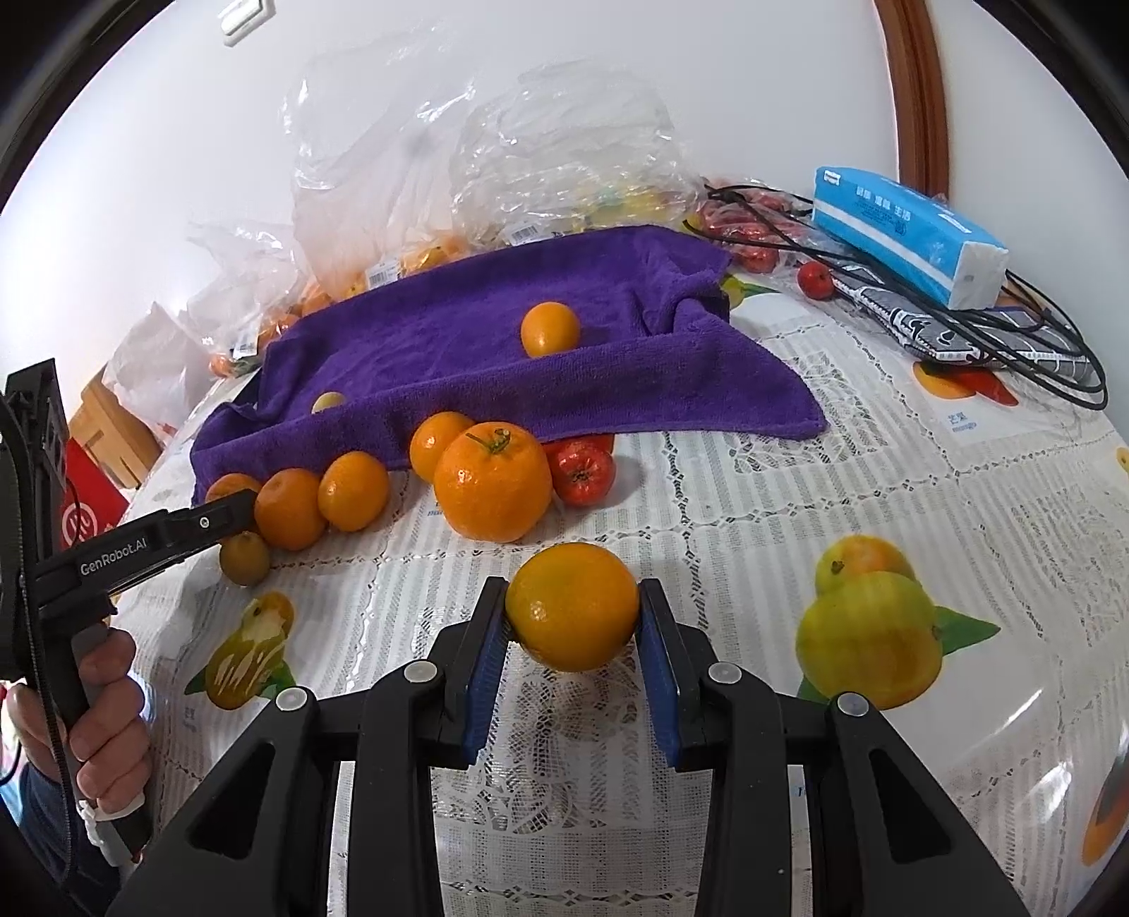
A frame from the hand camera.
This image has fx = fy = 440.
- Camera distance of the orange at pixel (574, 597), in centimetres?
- 9.9 cm
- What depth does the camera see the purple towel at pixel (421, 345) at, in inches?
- 11.6 in
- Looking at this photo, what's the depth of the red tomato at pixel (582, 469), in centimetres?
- 15.8 cm
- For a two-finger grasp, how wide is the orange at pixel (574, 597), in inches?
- 1.2 in
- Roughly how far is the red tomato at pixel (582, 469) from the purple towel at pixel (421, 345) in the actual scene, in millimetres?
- 201 mm
